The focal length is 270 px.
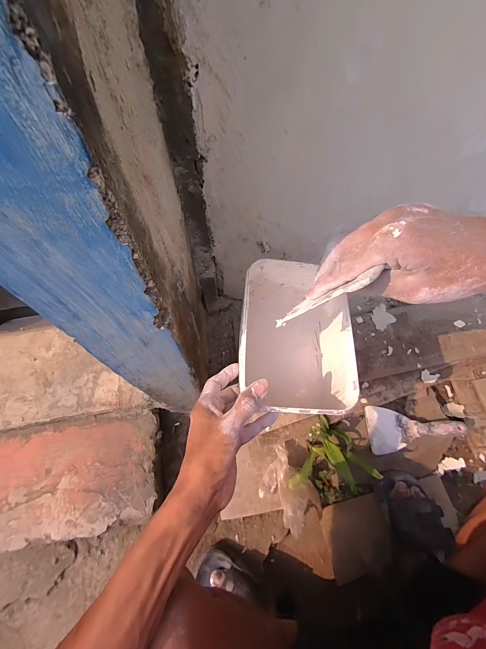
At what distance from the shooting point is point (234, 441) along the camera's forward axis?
25.7 cm

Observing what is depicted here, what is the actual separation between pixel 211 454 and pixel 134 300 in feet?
0.50

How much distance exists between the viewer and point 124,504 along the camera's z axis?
1.685 feet

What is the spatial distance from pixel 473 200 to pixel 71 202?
0.62 metres

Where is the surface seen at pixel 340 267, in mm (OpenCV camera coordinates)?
(77, -44, 215)

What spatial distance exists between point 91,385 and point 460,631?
1.912 feet

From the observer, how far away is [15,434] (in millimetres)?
571

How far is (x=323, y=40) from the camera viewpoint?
27.6 centimetres

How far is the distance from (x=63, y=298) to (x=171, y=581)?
23.9 centimetres

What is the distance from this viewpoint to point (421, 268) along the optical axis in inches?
7.27

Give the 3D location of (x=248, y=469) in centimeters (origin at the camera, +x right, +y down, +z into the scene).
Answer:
(1.2, 31.4, 59.6)

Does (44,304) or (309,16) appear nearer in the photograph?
(44,304)

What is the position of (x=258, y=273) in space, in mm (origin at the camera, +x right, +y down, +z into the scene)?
(22, -72, 384)

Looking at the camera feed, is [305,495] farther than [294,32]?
Yes

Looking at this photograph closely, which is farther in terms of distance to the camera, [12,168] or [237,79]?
[237,79]

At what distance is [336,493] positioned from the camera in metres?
0.61

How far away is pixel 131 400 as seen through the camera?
0.53 m

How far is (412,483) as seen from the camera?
587mm

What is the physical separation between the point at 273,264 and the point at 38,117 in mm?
296

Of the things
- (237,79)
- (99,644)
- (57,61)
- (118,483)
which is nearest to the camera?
(57,61)

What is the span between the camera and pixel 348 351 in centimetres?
34.0

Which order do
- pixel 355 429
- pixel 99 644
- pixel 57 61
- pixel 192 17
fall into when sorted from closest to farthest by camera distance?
pixel 57 61
pixel 99 644
pixel 192 17
pixel 355 429

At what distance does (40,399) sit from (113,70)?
559 mm
